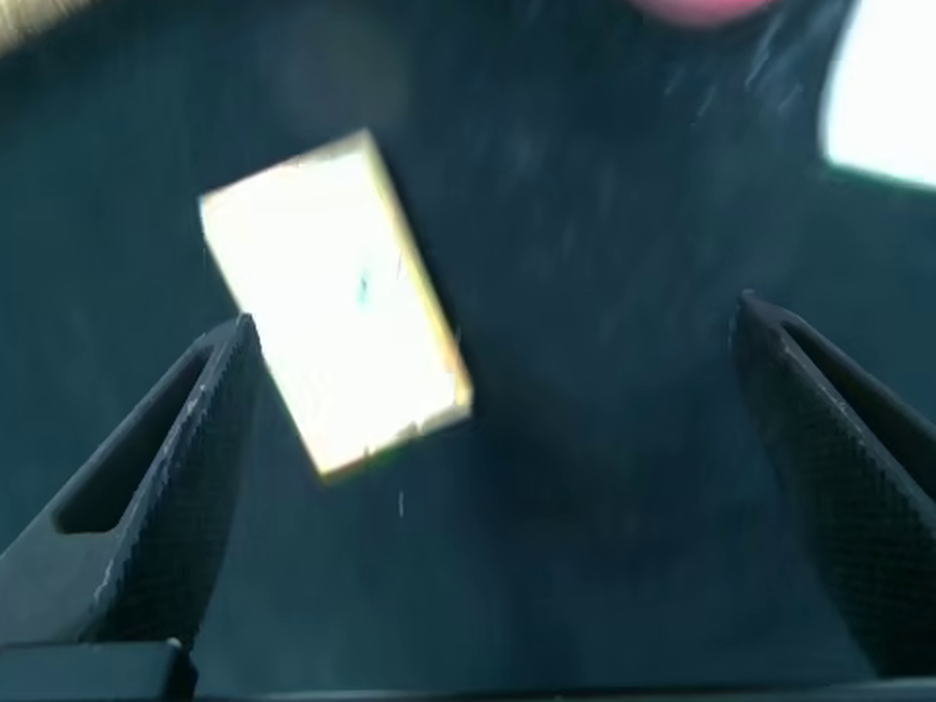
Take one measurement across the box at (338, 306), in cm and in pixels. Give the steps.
True span ≈ 11.1 cm
Edges: (279, 165), (396, 445)
Apparent span = √((396 − 279)² + (445 − 165)²) = 303 px
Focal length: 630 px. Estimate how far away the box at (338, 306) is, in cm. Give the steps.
Distance from the camera = focal length × true span / apparent span = 630 × 11.1 / 303 = 23.1 cm
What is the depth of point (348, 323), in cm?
23.1
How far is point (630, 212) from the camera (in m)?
0.230
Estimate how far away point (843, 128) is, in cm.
22.2
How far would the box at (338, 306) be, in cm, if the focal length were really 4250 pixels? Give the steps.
Distance from the camera = focal length × true span / apparent span = 4250 × 11.1 / 303 = 155.7 cm
